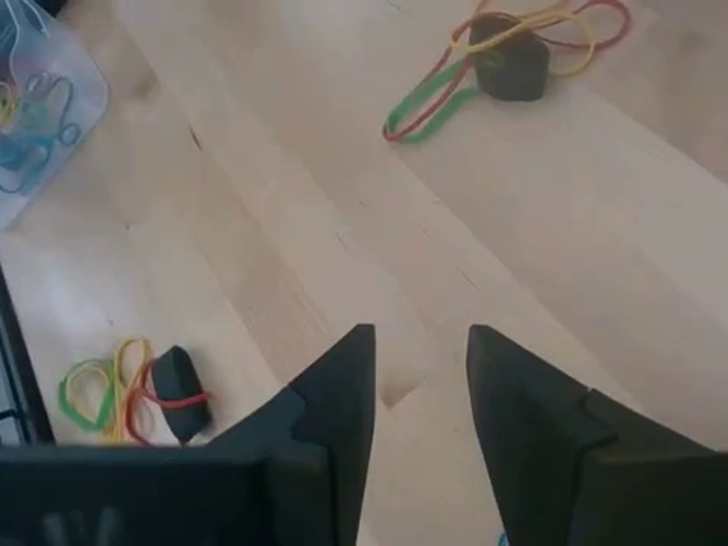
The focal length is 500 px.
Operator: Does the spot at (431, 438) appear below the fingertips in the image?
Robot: yes
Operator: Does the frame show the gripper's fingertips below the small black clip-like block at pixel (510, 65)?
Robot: yes
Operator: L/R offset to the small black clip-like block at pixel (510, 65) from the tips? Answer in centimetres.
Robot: 5.7cm to the right
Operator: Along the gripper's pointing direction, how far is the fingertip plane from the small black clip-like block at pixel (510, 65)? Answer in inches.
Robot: 6.8in
